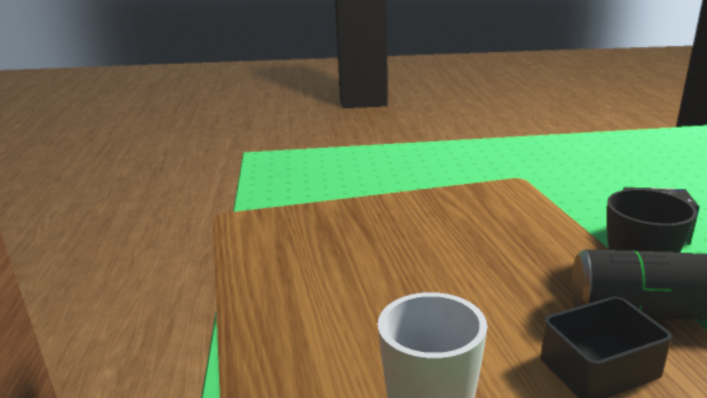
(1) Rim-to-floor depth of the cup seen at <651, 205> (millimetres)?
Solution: 57
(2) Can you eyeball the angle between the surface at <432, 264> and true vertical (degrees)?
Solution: 90
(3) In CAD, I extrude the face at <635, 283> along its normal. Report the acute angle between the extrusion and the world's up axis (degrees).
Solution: 58
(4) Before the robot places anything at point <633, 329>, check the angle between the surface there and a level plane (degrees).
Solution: 90
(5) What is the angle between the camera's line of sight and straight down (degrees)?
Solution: 65
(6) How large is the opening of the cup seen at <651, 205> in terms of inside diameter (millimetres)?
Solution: 69
